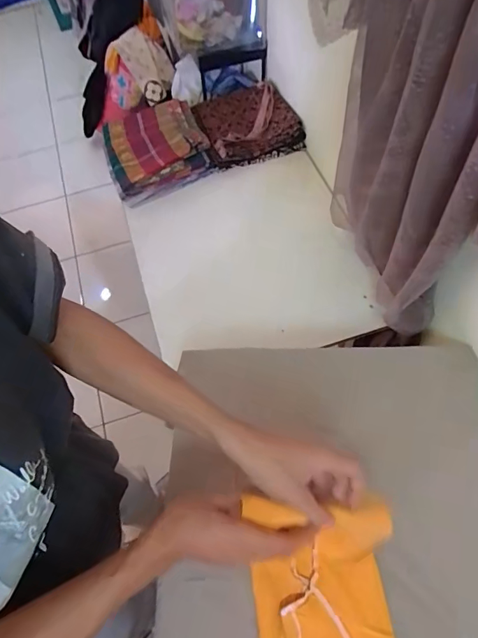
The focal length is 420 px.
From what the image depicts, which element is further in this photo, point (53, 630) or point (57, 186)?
point (57, 186)

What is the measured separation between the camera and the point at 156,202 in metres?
1.052

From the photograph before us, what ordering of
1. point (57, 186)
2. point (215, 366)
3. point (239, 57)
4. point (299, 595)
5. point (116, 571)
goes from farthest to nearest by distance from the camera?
point (57, 186) → point (239, 57) → point (215, 366) → point (299, 595) → point (116, 571)

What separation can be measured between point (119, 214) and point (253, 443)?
5.977 ft

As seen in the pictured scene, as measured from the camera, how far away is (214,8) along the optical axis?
114.9cm

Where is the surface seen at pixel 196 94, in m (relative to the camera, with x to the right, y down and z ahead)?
(-0.138, -0.730, 1.371)

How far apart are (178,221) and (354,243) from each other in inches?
16.39

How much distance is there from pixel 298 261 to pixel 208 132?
440 mm

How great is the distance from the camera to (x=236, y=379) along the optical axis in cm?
70.1

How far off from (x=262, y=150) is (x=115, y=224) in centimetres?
112.1

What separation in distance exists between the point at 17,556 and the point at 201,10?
4.340 feet

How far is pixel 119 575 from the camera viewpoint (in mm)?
415

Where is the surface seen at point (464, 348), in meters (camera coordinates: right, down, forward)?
(0.355, 0.046, 0.664)

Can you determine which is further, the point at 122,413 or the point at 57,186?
the point at 57,186

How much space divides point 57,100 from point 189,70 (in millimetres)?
1238

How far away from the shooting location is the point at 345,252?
36.36 inches

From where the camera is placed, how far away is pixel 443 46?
47.7cm

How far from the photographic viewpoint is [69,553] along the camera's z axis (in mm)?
468

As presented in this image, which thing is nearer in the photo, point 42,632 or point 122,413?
point 42,632

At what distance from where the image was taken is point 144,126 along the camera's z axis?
1.086 metres

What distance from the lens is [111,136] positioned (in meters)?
1.093

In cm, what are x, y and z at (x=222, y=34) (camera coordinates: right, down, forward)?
(-4.6, -78.2, 116.0)

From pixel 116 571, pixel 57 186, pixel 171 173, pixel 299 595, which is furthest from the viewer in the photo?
pixel 57 186
